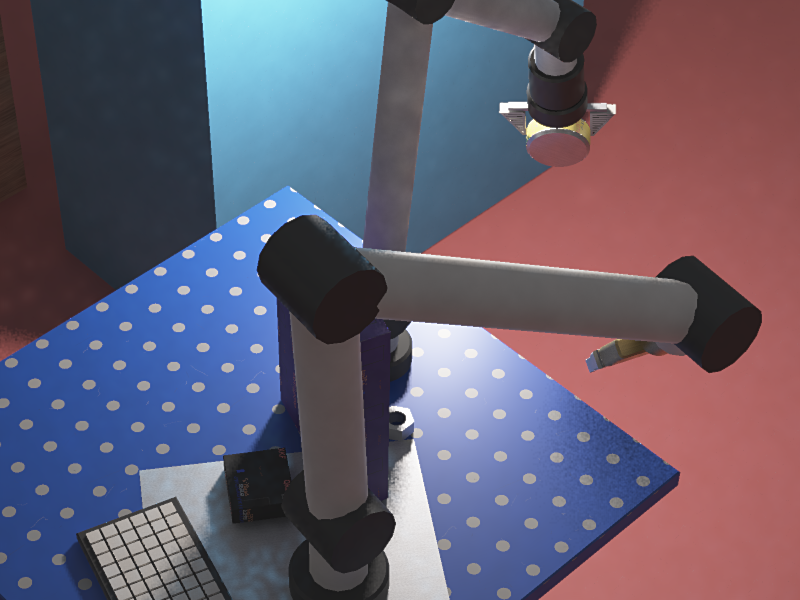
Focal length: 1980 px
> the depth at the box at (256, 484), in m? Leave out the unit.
2.4
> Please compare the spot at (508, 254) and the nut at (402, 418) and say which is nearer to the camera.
nut at (402, 418)
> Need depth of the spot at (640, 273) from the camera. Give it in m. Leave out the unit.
3.7
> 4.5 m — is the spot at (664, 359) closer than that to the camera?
Yes.
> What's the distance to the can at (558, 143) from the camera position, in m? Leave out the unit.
2.6
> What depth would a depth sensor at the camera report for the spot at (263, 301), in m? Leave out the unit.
2.7
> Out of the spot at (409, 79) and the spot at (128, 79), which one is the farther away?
spot at (128, 79)
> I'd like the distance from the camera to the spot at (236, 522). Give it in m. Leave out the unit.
2.4
